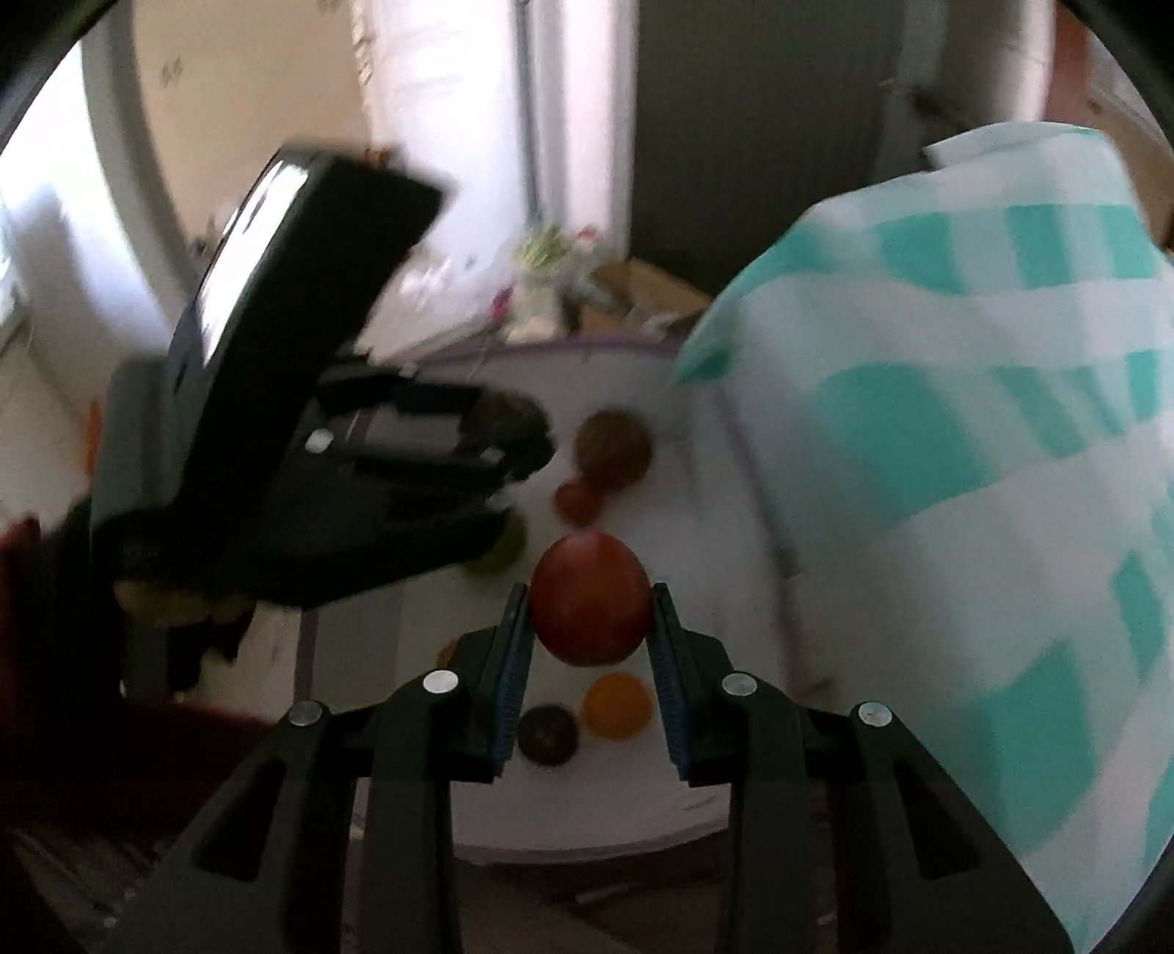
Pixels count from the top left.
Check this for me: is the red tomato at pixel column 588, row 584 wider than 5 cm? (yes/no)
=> No
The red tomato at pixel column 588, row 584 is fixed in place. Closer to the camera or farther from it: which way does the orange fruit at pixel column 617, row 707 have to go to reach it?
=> Closer
